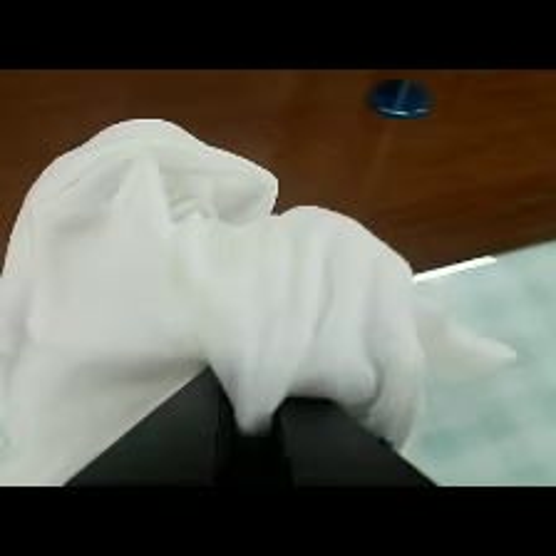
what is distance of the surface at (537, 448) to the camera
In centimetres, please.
67
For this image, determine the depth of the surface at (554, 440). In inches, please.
27
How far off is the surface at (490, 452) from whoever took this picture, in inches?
26
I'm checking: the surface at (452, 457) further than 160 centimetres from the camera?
No.
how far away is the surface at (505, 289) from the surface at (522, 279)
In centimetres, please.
3
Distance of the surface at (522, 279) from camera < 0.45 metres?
No.
